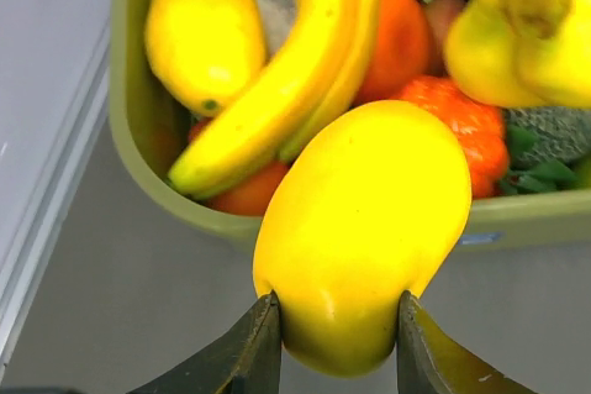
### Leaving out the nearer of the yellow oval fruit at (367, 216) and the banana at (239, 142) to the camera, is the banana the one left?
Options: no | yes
yes

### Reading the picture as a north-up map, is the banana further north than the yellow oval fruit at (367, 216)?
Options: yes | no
yes

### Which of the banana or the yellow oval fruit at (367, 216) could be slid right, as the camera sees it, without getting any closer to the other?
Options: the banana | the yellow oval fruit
the yellow oval fruit

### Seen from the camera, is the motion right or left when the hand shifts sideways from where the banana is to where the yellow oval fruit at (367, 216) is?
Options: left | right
right

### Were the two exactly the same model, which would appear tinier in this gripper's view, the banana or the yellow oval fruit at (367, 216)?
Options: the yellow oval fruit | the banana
the banana

